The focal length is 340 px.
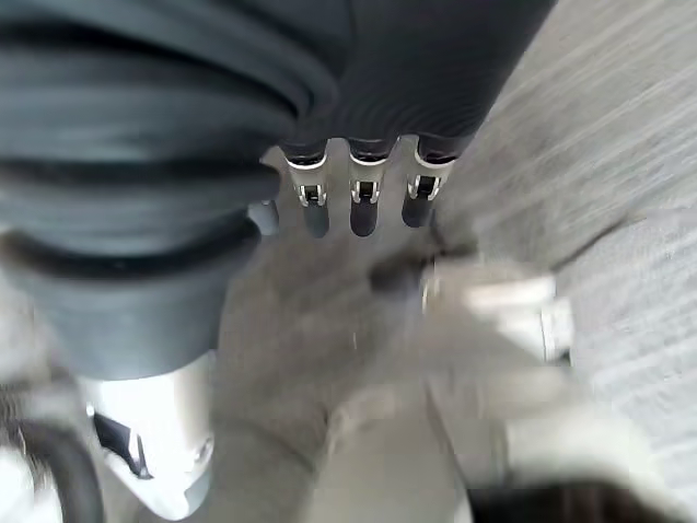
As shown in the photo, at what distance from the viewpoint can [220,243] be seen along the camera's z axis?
0.060m

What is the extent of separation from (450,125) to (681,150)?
0.629 metres

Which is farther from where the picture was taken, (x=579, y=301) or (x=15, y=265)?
(x=579, y=301)

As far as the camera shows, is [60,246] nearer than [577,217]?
Yes

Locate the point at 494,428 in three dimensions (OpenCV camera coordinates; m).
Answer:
(0.059, 0.069, 0.141)

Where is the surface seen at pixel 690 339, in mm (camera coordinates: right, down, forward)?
(530, 122, 545)

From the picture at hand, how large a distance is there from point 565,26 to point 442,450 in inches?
24.92

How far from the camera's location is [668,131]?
20.40 inches

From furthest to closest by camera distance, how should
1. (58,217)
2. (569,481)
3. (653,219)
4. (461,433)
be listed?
(653,219)
(461,433)
(569,481)
(58,217)

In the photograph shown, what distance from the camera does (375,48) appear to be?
6.4cm

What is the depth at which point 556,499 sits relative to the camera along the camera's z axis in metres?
0.113

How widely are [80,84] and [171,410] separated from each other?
0.161ft

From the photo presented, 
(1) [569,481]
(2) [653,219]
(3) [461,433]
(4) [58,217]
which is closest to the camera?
(4) [58,217]

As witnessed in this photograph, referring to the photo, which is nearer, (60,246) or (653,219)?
(60,246)

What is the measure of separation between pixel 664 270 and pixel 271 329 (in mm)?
670

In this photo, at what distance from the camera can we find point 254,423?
751 millimetres

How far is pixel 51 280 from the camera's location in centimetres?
4.8

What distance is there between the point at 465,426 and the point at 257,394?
676 millimetres

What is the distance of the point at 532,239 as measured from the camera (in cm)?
57.5

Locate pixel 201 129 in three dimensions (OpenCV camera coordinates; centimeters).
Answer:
(-2.1, -1.9, 4.9)

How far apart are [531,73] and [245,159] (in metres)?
0.623

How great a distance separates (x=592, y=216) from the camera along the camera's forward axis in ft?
1.815

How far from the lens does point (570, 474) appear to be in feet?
0.388
